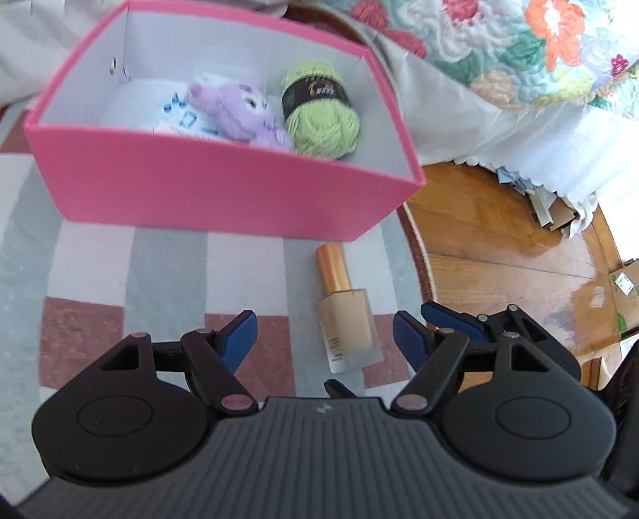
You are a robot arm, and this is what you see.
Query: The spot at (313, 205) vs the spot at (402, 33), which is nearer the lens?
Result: The spot at (313, 205).
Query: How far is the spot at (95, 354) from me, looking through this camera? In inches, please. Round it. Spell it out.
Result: Six inches.
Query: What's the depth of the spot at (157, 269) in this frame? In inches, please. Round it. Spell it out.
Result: Eight inches.
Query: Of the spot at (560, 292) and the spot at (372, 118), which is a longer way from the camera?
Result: The spot at (560, 292).
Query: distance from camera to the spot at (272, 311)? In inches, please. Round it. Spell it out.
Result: Nine inches.
